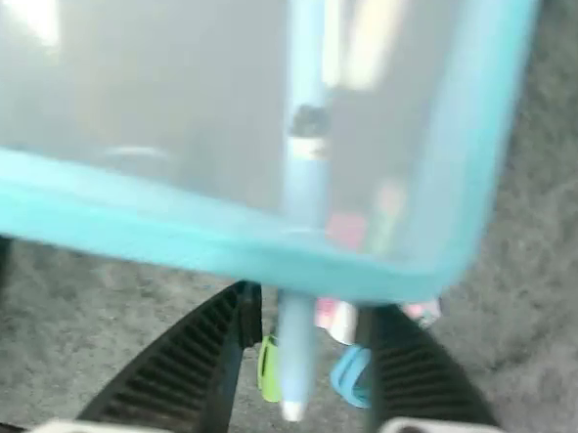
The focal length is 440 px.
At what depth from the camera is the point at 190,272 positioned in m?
0.218

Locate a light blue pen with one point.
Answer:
[294,370]

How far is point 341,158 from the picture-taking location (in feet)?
0.567

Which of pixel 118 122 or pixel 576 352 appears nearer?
pixel 118 122

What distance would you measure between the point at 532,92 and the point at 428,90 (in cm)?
4.7

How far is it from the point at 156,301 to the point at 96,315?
33mm

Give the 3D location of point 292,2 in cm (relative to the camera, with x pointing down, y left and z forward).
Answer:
(-7.6, -0.1, 15.9)

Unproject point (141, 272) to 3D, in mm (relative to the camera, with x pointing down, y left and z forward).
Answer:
(27, 72, 219)

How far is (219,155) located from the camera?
0.176 meters

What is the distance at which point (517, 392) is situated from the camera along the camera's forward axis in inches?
9.53

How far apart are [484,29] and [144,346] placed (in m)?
0.217

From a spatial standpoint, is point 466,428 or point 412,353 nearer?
point 466,428

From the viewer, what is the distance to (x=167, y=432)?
0.244 feet

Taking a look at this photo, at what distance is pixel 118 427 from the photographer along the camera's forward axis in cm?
7.4

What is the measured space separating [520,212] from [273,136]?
4.70 inches

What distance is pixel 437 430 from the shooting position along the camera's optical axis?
0.243 feet

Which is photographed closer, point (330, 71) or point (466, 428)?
point (466, 428)

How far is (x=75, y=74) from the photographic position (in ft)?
0.543
